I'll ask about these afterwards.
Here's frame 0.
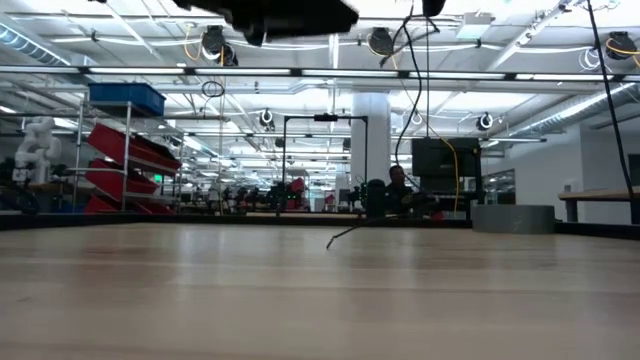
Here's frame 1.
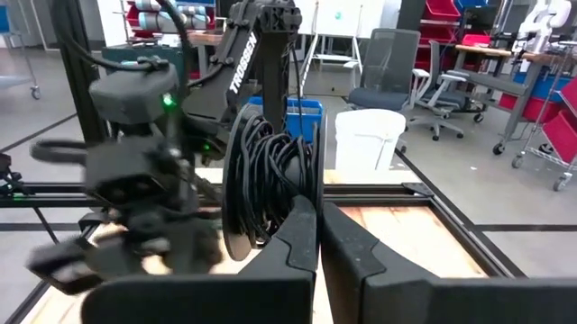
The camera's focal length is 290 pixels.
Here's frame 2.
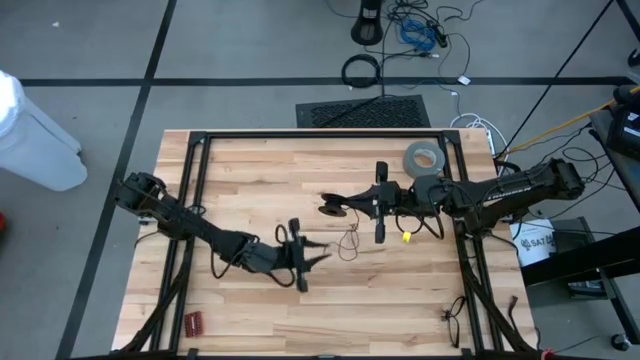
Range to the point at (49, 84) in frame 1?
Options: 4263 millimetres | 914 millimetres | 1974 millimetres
4263 millimetres
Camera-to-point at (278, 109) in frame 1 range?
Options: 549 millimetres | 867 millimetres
549 millimetres
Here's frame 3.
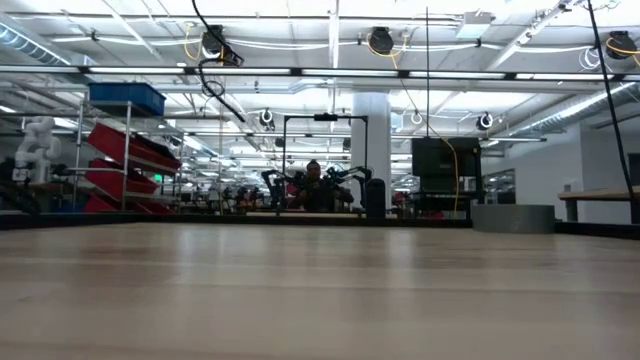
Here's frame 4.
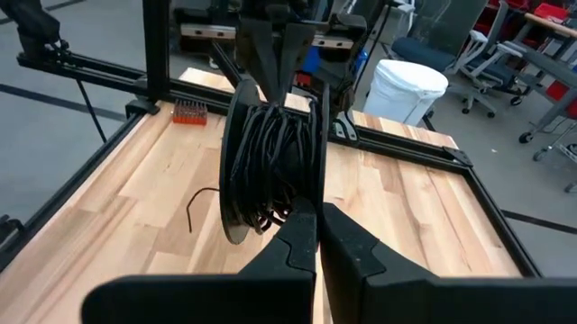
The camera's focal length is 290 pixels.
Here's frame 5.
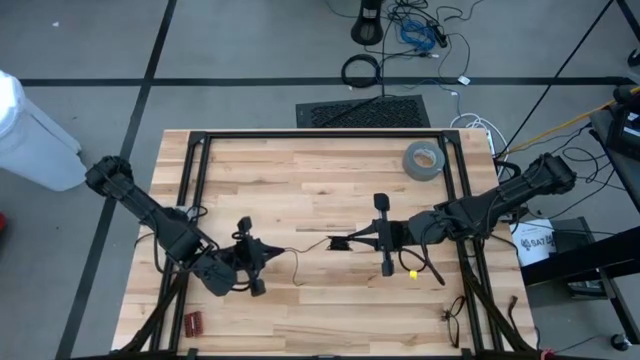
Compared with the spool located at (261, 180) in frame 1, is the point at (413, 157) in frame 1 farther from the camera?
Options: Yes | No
Yes
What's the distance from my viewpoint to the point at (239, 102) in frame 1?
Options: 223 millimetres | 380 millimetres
380 millimetres
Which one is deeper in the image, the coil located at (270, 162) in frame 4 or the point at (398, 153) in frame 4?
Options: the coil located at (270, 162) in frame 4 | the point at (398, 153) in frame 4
the point at (398, 153) in frame 4
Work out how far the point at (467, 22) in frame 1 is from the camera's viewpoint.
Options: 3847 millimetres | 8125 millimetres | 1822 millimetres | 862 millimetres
3847 millimetres
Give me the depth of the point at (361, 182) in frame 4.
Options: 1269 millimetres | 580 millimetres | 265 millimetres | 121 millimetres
580 millimetres
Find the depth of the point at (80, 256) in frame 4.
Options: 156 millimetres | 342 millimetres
342 millimetres
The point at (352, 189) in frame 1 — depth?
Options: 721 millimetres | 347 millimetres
721 millimetres
